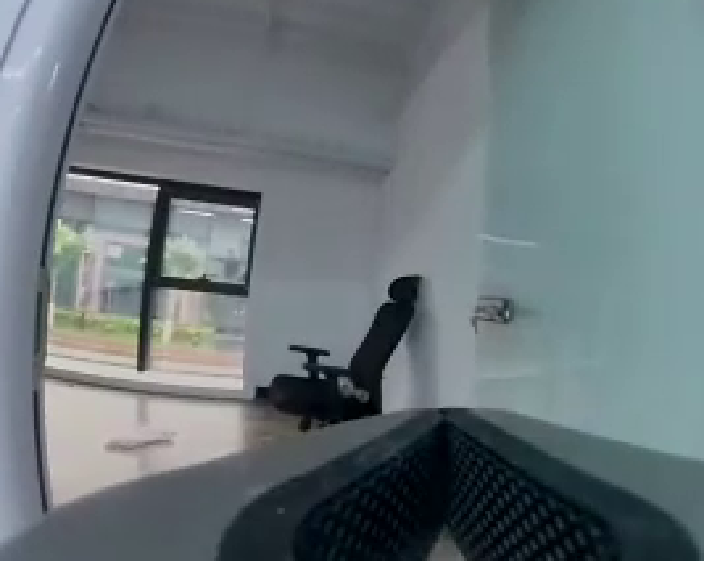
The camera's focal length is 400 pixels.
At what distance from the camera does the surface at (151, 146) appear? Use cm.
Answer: Somewhere near 342.6 cm.
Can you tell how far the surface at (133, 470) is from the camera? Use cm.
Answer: Depth: 207.7 cm.
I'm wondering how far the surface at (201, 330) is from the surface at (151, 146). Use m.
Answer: Estimated: 1.744 m.
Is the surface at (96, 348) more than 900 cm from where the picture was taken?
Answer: no
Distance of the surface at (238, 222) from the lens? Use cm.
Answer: The camera is 372.1 cm from the surface at (238, 222).
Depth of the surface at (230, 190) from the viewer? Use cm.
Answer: Its depth is about 352.8 cm.
